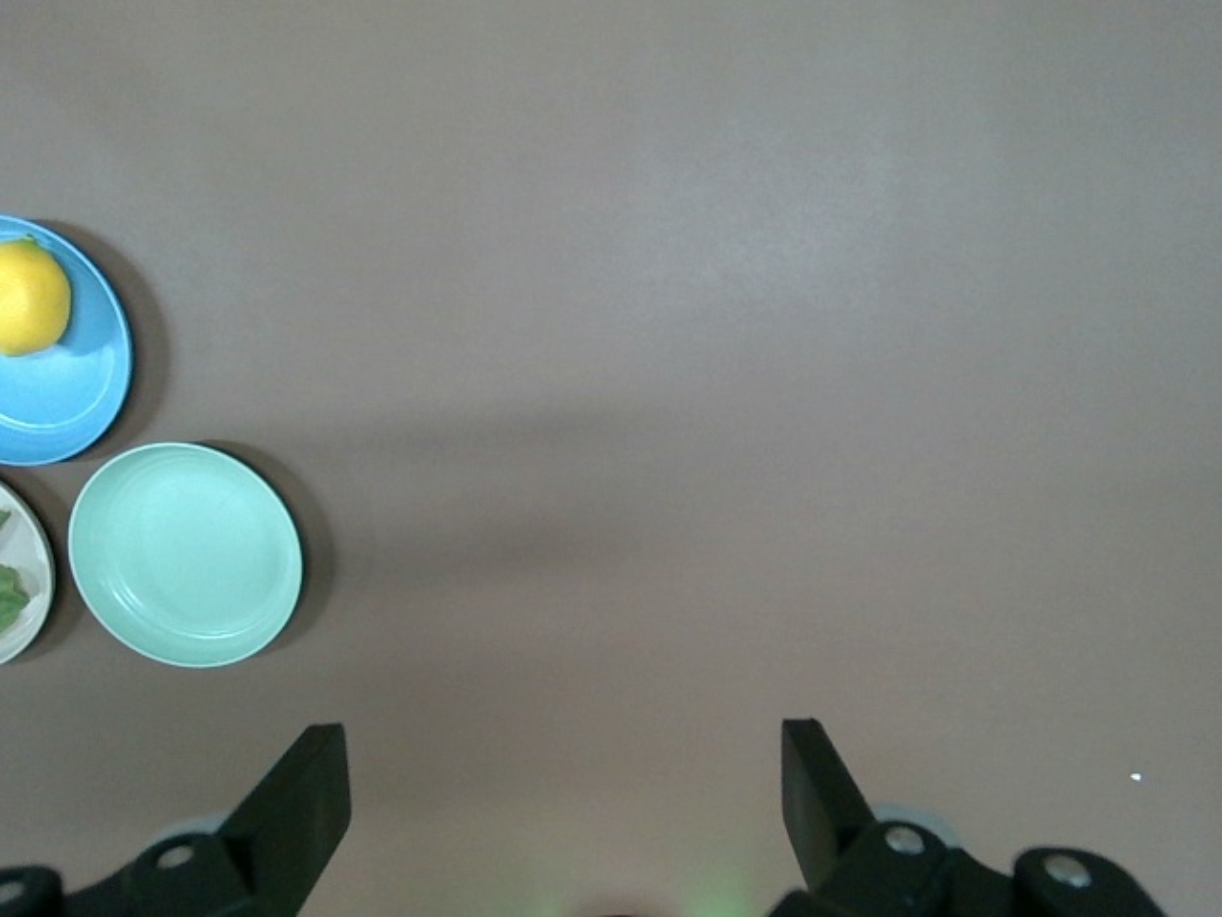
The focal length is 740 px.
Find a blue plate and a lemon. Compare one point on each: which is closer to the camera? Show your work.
Blue plate: at (75, 404), depth ~ 61.2 cm
Lemon: at (29, 297), depth ~ 54.4 cm
Compare the depths: 54.4 < 61.2
Closer to the camera: lemon
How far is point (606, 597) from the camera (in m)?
0.639
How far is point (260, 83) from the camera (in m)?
0.560
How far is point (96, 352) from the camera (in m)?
0.604
